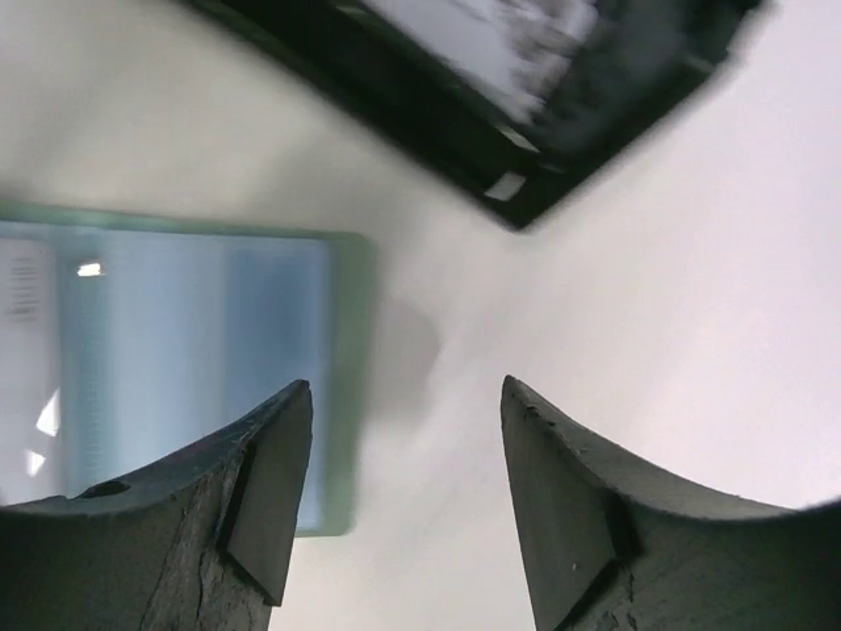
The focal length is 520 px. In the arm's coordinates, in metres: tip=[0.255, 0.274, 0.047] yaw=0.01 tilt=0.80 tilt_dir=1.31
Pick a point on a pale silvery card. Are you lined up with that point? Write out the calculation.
Pale silvery card: pixel (486, 40)
Spot straight below the gripper: (383, 368)
Gap right in the image: about 0.029 m
Gap up in the image: about 0.106 m
Image right, in the arm's axes = (cos(yaw), sin(yaw)) = (cos(0.01), sin(0.01)) = (1.000, 0.010)
Image up, in the arm's axes = (-sin(yaw), cos(yaw)) = (-0.010, 1.000)
Move = gap right * image right + gap up * image up = 0.029 * (1.000, 0.010) + 0.106 * (-0.010, 1.000) = (0.028, 0.106) m
Goal = tip + move = (0.255, 0.274) + (0.028, 0.106) = (0.283, 0.380) m
Length of the move = sqrt(0.028^2 + 0.106^2) = 0.110 m
Lined up (within 0.02 m)? 0.110 >= 0.02, so no
